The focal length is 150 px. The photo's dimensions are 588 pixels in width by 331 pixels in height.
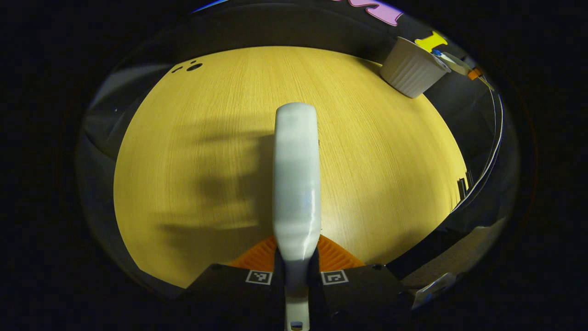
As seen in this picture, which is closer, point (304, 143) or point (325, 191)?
point (304, 143)

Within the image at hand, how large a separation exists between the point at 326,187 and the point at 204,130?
0.676 ft

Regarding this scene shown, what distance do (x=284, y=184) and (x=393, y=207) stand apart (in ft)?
0.696

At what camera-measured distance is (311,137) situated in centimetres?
11.2

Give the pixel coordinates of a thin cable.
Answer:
(494, 138)

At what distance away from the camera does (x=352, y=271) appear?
6.2 centimetres

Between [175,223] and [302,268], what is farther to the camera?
[175,223]

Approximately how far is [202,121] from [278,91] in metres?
0.143

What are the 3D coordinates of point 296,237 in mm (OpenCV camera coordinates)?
(2, 52, 86)

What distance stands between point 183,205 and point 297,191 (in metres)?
0.172

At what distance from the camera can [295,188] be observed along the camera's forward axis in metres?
0.097

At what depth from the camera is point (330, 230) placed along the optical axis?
0.177 meters

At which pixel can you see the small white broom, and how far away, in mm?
(296, 179), 100 mm

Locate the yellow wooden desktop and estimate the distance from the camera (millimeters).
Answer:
(376, 151), 222 millimeters

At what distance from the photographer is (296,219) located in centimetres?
9.0

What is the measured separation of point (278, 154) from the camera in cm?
10.7

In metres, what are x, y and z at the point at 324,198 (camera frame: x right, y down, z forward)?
(0.040, 0.045, 0.187)

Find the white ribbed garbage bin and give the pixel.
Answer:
[414, 68]

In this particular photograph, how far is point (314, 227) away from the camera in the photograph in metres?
0.090

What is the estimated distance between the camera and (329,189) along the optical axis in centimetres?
19.2

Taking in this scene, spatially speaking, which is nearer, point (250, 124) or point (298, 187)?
point (298, 187)
